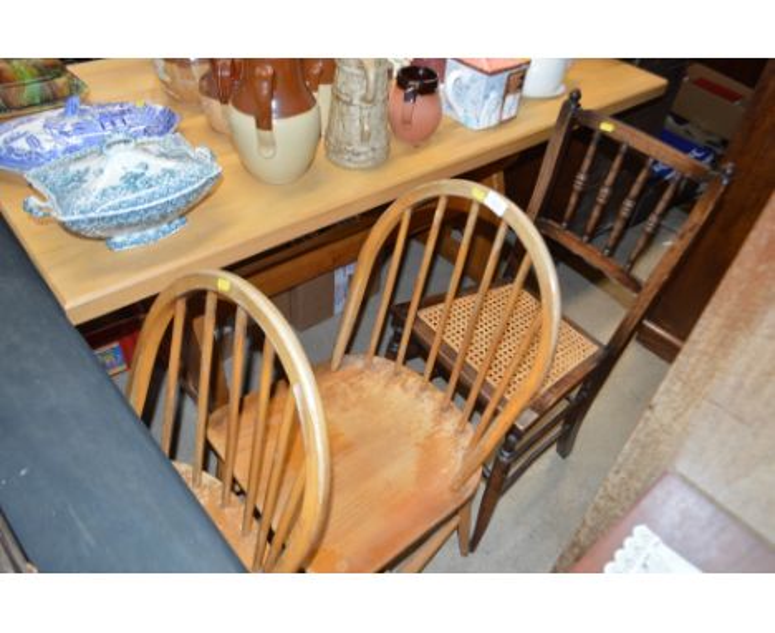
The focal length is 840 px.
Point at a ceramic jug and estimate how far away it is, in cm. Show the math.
Pixel: (274, 120)
Edge pixels: (267, 60), (282, 183)
Apparent size = √((282 - 267)² + (183 - 60)²) = 124 px
Physical size ≈ 19.8 cm
Depth = focal length × physical size / apparent size = 840 × 19.8 / 124 = 134.1 cm
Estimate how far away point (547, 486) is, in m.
1.872
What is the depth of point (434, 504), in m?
1.378
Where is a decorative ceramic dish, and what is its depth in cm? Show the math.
Pixel: (125, 189)
Edge pixels: (24, 204), (219, 174)
Apparent size = √((219 - 24)² + (204 - 174)²) = 197 px
Physical size ≈ 30.8 cm
Depth = focal length × physical size / apparent size = 840 × 30.8 / 197 = 131.3 cm
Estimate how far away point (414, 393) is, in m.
1.538
